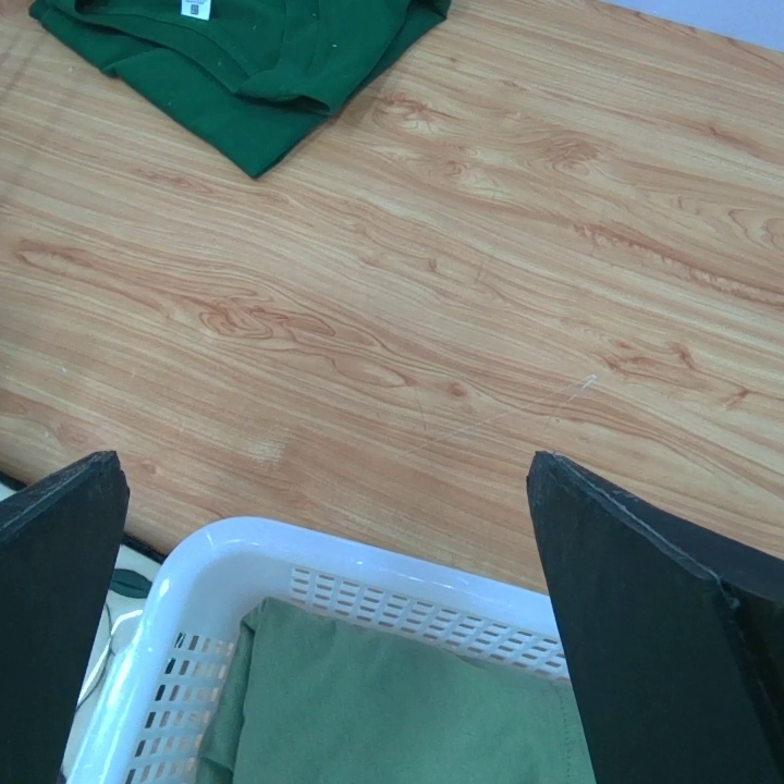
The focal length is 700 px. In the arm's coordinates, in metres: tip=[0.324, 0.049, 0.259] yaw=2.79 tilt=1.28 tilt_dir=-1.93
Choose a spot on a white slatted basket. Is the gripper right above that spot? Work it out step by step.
White slatted basket: at (248, 559)
Going straight down, the gripper lands at: (319, 567)
Offset right in the picture: about -0.028 m
Offset up in the picture: about 0.005 m
Picture right, in the arm's axes = (cos(yaw), sin(yaw)) = (cos(2.79), sin(2.79)) = (-0.939, 0.344)
Picture up, in the arm's axes = (-sin(yaw), cos(yaw)) = (-0.344, -0.939)
Move = offset right * picture right + offset up * picture up = -0.028 * (-0.939, 0.344) + 0.005 * (-0.344, -0.939) = (0.025, -0.014) m
Goal = tip + move = (0.324, 0.049) + (0.025, -0.014) = (0.349, 0.035) m
Length of the move = sqrt(0.025^2 + (-0.014)^2) = 0.029 m
Lined up (within 0.02 m)? 0.029 >= 0.02, so no
